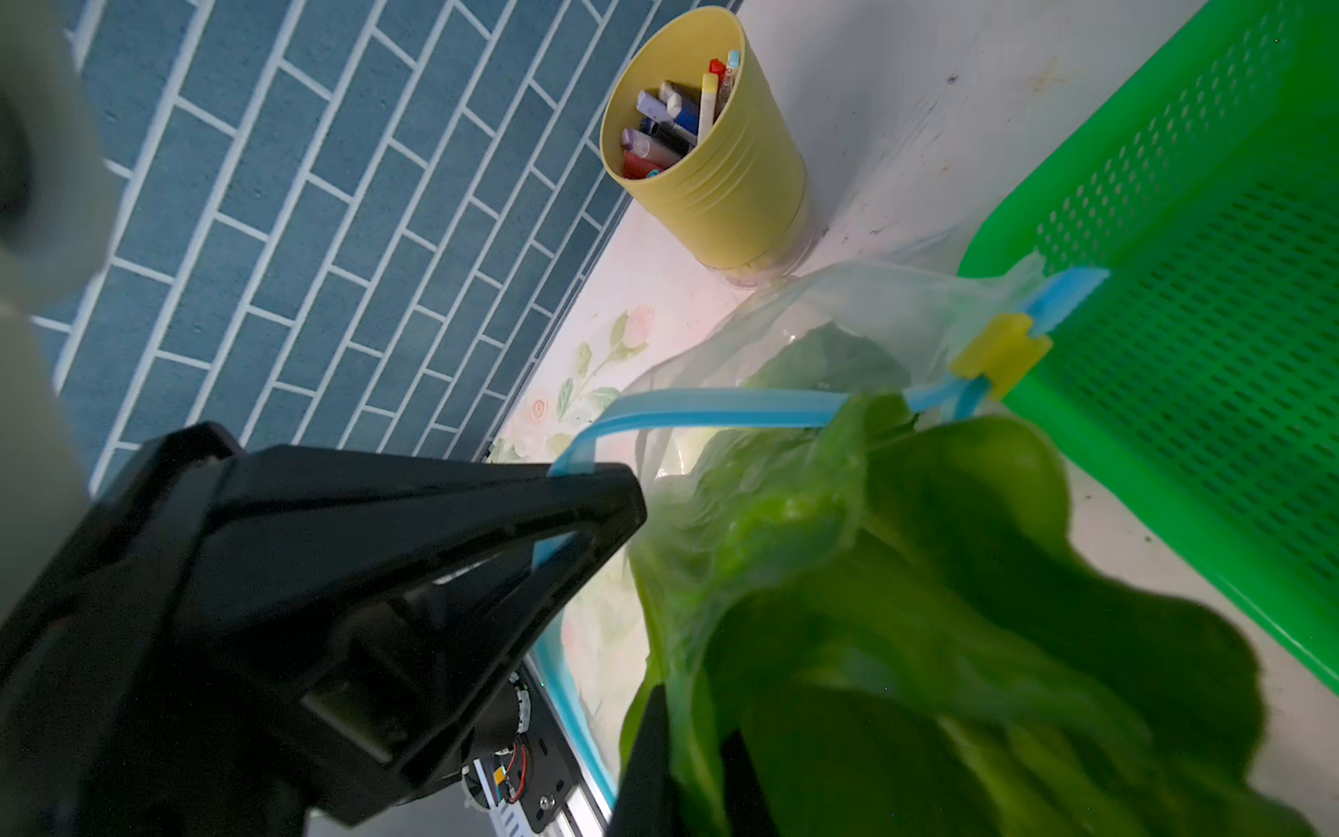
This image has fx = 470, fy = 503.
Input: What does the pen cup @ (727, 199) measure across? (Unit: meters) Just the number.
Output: 0.115
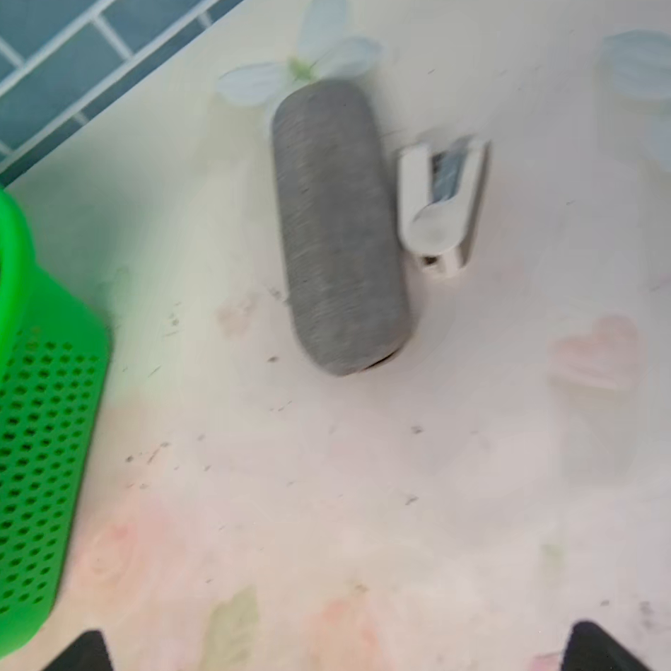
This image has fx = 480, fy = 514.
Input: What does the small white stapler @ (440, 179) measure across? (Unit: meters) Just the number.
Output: 0.038
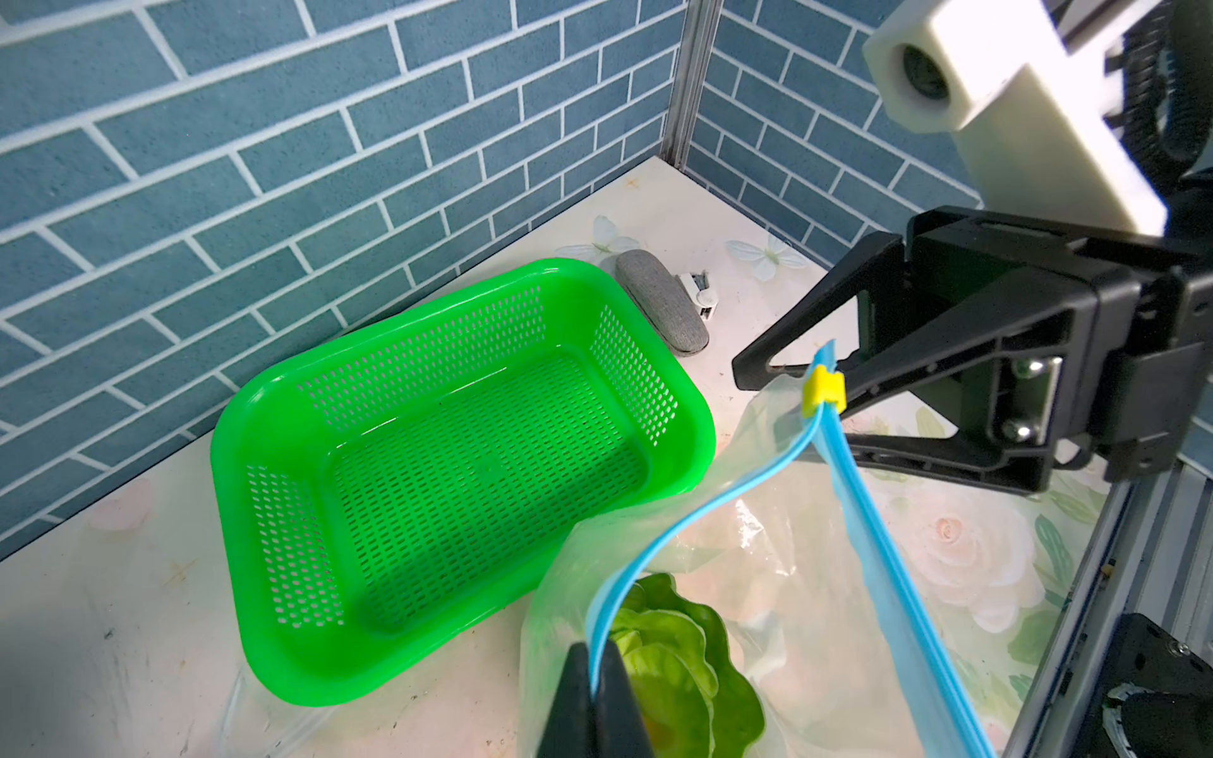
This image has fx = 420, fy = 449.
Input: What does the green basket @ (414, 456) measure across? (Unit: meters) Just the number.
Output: 0.258
